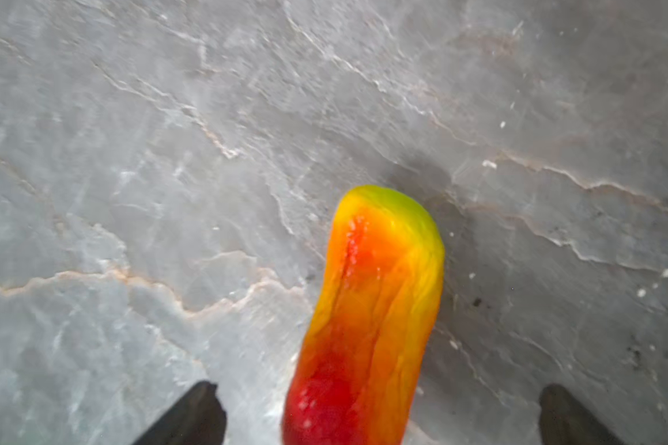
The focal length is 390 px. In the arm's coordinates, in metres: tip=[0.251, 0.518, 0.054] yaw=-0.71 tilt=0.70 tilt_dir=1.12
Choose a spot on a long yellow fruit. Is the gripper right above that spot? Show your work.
Long yellow fruit: pixel (348, 403)
Going straight down, the gripper lands at: (390, 387)
Error right in the picture ≈ -0.011 m
Error up in the picture ≈ -0.004 m
Picture right, in the arm's axes = (cos(yaw), sin(yaw)) = (cos(-0.71), sin(-0.71)) = (0.758, -0.652)
Picture up, in the arm's axes = (-sin(yaw), cos(yaw)) = (0.652, 0.758)
Move = error right × picture right + error up × picture up = -0.011 × (0.758, -0.652) + (-0.004) × (0.652, 0.758) = (-0.011, 0.004) m
New position = tip + move = (0.251, 0.518) + (-0.011, 0.004) = (0.240, 0.522) m
Length of the move = √((-0.011)² + 0.004²) = 0.012 m
Lined up (within 0.02 m)? 0.012 < 0.02, so yes
